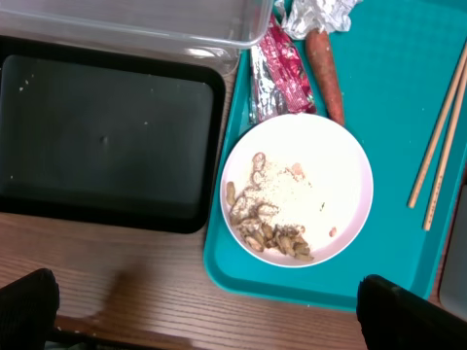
Relative to the gripper in the camera image, which side does the silvery wrapper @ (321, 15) occupy, left or right?
Answer:
Right
Would swinging the camera right bring the teal tray @ (397, 53) closer to the middle of the image?
Answer:
Yes
